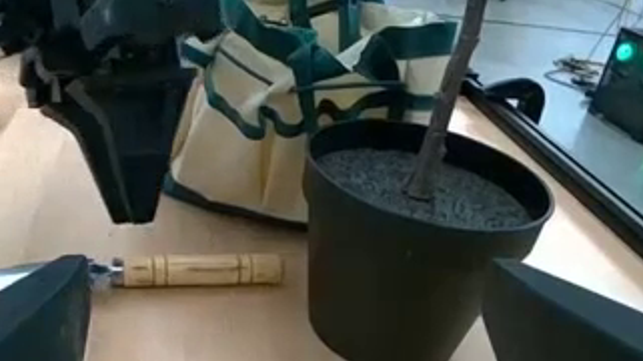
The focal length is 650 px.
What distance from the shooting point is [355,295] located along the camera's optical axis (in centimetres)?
31.3

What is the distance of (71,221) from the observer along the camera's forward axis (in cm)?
39.2

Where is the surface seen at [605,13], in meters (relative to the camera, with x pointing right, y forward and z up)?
(1.925, 4.744, 1.150)

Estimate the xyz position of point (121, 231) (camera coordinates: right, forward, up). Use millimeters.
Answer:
(-125, 392, -32)

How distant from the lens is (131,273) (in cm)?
34.3

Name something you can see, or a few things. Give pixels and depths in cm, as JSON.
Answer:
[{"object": "beige gardening bag", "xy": [277, 59], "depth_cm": 37.5}, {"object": "black pot", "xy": [417, 253], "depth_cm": 28.6}]

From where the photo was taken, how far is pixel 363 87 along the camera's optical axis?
0.37 m

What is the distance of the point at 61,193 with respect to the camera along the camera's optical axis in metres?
0.42

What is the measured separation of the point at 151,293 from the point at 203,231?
2.85 inches

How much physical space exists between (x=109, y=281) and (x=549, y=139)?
0.46m

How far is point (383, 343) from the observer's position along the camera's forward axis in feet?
1.05

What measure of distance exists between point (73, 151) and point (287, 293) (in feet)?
0.70

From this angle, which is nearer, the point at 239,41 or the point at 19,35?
the point at 19,35

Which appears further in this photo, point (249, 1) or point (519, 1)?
point (519, 1)

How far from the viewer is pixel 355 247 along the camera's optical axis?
29.9 centimetres

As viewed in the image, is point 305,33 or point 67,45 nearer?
point 67,45

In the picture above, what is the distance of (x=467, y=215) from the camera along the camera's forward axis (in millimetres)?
318

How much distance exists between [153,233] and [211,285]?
0.06 m
